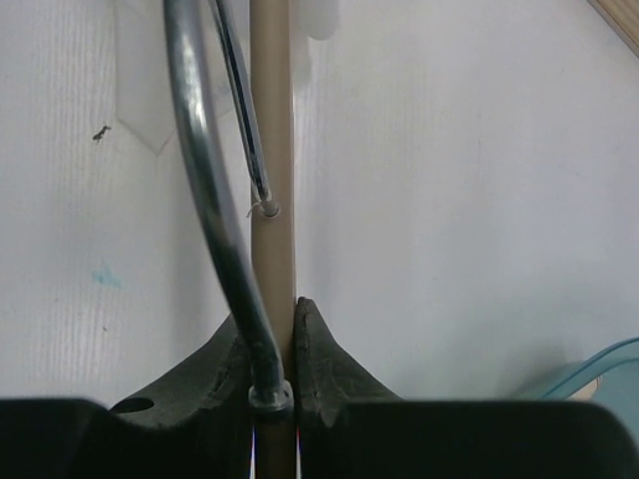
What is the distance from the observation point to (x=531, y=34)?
0.350 meters

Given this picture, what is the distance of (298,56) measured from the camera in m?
0.312

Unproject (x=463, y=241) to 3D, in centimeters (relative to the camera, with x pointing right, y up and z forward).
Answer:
(9.6, -0.1, 33.5)

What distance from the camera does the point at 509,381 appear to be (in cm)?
34.1

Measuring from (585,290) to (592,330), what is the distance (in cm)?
2.9

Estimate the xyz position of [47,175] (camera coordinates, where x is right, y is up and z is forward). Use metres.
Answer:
(-0.158, 0.037, 0.277)

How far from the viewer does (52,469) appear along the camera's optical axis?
0.033 meters

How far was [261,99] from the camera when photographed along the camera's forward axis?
0.119m

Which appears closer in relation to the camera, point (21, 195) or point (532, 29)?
point (21, 195)

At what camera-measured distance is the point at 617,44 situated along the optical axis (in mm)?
366

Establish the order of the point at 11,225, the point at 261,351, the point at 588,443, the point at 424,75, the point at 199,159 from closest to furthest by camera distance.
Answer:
the point at 588,443 → the point at 199,159 → the point at 261,351 → the point at 11,225 → the point at 424,75

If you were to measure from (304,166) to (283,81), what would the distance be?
0.190m

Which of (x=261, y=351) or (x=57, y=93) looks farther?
(x=57, y=93)

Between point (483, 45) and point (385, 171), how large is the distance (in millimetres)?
114

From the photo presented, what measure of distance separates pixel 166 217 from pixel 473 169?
8.04 inches

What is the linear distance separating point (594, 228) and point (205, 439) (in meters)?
0.364

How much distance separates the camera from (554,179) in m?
0.352

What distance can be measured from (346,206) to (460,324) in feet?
0.366

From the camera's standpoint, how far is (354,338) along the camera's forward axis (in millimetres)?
317

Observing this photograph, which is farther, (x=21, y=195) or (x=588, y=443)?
(x=21, y=195)

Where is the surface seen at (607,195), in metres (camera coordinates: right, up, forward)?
(0.207, 0.032, 0.362)

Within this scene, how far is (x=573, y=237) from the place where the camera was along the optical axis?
0.355 metres

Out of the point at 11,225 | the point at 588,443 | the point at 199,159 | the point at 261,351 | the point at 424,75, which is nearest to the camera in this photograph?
the point at 588,443
